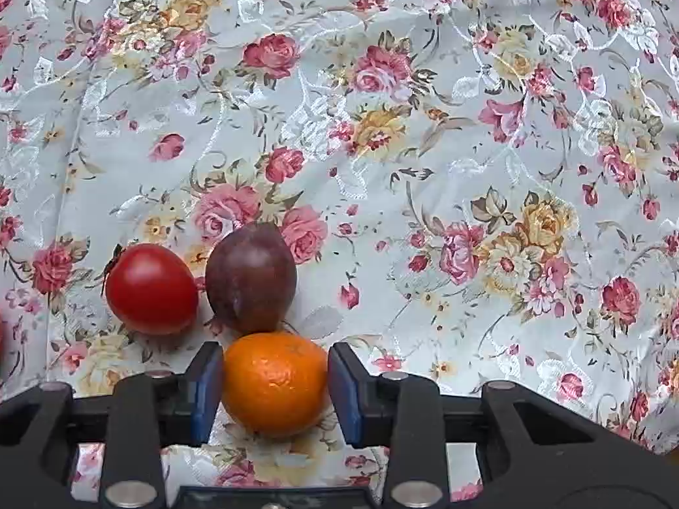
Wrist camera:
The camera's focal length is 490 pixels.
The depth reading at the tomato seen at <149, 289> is 174 millimeters.
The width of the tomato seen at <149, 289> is 36 millimeters.
